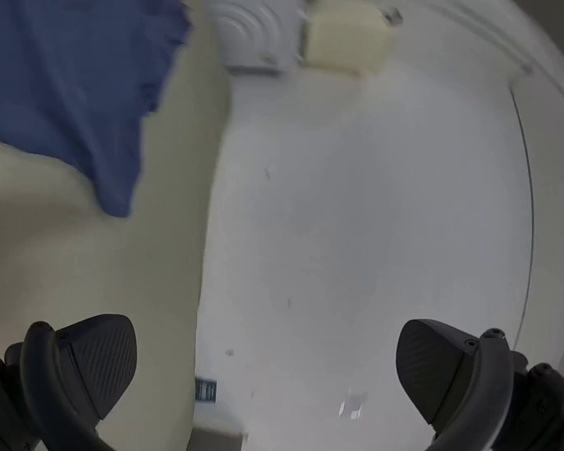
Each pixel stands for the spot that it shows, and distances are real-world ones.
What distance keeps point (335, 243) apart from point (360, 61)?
104.1cm

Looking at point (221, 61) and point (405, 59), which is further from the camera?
point (405, 59)

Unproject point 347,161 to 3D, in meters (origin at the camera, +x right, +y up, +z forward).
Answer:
(0.377, 0.362, 1.257)

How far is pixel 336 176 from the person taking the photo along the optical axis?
124.6 cm

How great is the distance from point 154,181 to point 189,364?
100.9cm

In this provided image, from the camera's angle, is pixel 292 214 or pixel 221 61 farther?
pixel 292 214

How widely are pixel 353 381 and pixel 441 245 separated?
999 mm

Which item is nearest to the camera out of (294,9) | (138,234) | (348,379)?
(138,234)

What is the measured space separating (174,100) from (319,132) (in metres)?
0.904

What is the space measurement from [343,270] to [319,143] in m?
0.719

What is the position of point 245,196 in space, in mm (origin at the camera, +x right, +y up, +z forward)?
(-192, 154, 1199)

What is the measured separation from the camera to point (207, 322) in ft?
3.734

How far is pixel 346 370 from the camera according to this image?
1.178 metres

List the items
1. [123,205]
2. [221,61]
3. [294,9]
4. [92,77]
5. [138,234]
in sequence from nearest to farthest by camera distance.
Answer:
[92,77]
[123,205]
[138,234]
[294,9]
[221,61]

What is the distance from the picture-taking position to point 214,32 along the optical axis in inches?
25.34

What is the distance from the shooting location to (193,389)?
109.3 centimetres

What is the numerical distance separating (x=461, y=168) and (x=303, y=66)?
129.8 cm

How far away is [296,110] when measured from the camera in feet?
4.121

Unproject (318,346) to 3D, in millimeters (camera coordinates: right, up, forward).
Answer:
(208, -675, 1177)

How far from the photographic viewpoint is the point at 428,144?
1.307 m

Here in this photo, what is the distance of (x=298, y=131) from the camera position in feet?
4.095

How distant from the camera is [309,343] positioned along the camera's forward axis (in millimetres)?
1175
